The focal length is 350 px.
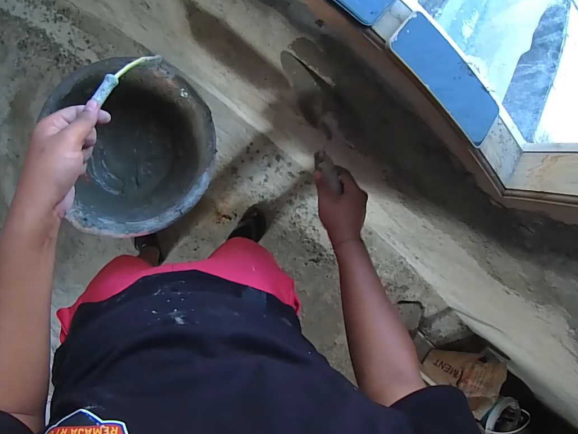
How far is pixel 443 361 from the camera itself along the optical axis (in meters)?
1.560

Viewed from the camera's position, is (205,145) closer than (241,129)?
Yes

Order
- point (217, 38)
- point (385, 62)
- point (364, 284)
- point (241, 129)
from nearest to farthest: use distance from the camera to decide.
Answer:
1. point (385, 62)
2. point (364, 284)
3. point (217, 38)
4. point (241, 129)

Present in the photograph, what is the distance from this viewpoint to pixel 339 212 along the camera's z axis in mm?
558

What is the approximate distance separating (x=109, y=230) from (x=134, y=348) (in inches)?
10.98

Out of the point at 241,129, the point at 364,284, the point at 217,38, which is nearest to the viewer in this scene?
the point at 364,284

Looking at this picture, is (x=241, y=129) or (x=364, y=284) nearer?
(x=364, y=284)

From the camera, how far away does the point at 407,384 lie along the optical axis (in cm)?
38.3

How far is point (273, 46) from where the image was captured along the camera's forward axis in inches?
20.49

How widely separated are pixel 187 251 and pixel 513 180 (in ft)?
3.821

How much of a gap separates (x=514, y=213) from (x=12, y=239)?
23.24 inches

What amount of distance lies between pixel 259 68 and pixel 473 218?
495mm

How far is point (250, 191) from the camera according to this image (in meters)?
1.335

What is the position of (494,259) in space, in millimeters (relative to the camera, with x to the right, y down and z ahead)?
(430, 80, 627)

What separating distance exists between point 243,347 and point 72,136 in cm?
24.4

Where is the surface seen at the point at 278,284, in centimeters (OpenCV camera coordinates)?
(-1.7, 11.8, 59.6)

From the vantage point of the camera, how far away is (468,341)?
66.34 inches

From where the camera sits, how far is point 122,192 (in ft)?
2.102

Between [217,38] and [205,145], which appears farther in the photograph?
[217,38]

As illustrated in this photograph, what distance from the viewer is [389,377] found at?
0.391 m

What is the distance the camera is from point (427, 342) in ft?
5.401

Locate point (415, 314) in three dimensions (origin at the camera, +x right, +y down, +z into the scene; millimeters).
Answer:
(610, 453, 1534)

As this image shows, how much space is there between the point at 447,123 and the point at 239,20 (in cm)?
35.7
